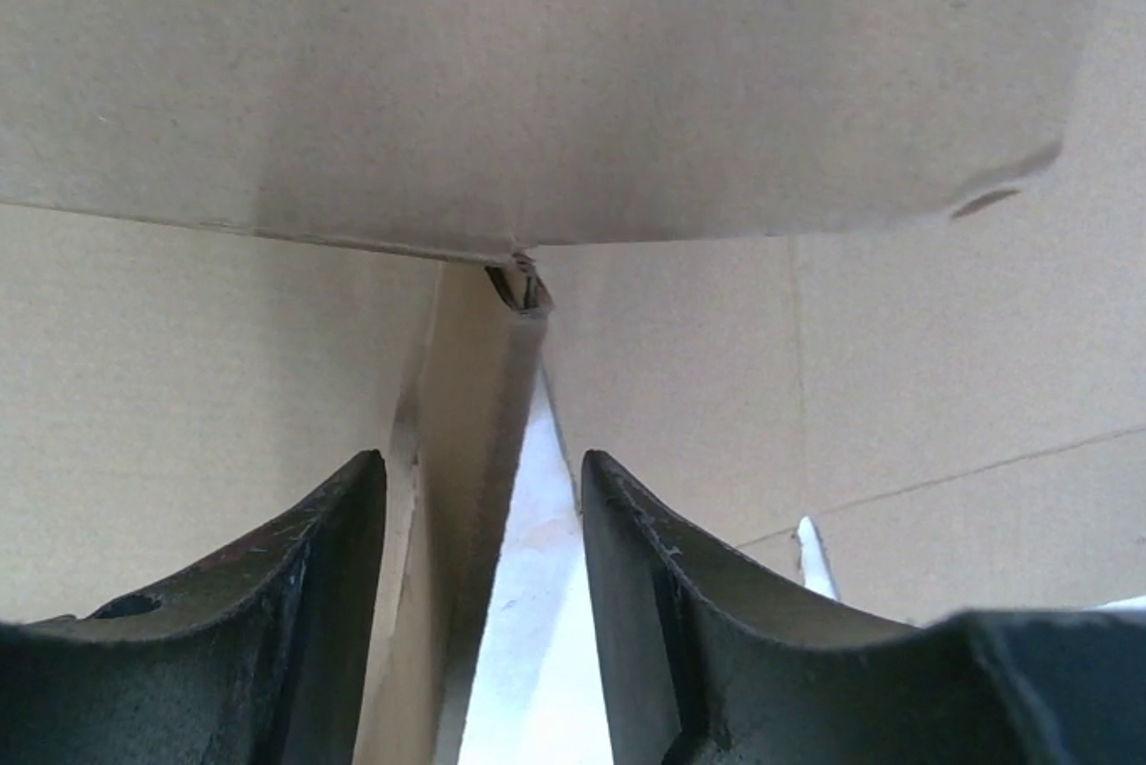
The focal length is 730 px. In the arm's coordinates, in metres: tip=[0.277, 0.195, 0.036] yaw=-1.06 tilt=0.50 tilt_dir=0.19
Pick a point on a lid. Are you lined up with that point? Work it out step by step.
Lid: at (459, 108)
Going straight down, the gripper lands at: (471, 424)
Offset right in the picture ~ -0.003 m
Offset up in the picture ~ 0.069 m
Picture right, in the arm's axes = (cos(yaw), sin(yaw)) = (cos(-1.06), sin(-1.06)) = (0.489, -0.872)
Picture up, in the arm's axes = (-sin(yaw), cos(yaw)) = (0.872, 0.489)
Move = offset right * picture right + offset up * picture up = -0.003 * (0.489, -0.872) + 0.069 * (0.872, 0.489) = (0.059, 0.036) m
Goal = tip + move = (0.277, 0.195) + (0.059, 0.036) = (0.336, 0.231) m
Length of the move = sqrt(0.059**2 + 0.036**2) = 0.069 m
Lined up (within 0.02 m)? 0.069 >= 0.02, so no
